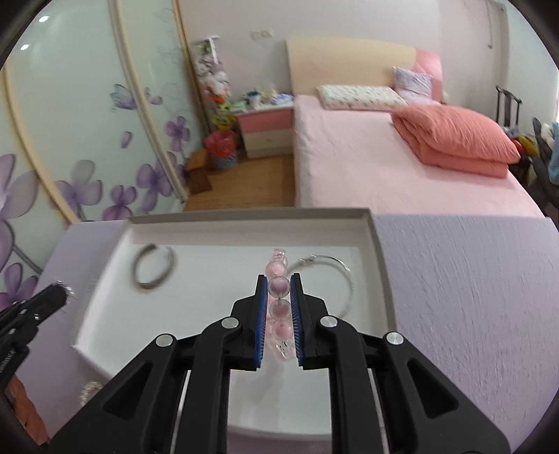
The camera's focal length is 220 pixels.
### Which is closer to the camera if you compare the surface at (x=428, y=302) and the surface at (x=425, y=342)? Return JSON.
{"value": "surface at (x=425, y=342)"}

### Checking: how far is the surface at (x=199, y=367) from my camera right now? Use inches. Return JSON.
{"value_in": 2.1}

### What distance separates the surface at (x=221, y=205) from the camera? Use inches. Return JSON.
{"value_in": 58.7}

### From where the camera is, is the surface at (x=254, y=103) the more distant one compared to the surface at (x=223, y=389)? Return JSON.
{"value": true}

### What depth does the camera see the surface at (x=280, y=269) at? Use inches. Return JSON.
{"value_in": 5.1}

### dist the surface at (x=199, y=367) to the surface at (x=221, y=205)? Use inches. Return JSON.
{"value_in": 59.1}

